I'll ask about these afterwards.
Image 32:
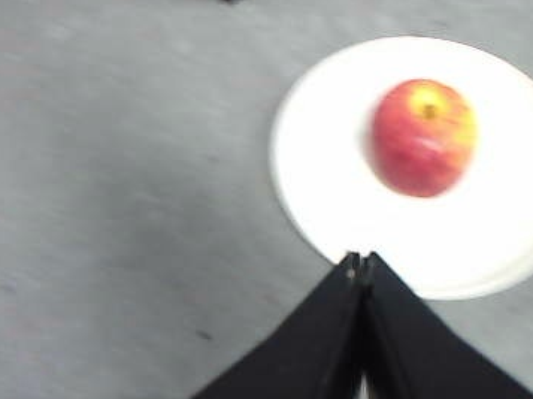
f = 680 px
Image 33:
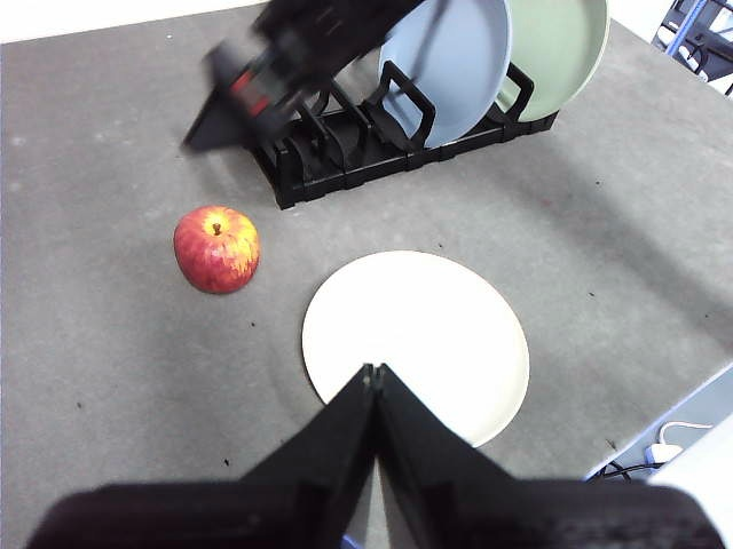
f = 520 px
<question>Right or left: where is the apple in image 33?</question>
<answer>left</answer>
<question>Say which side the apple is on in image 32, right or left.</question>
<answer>right</answer>
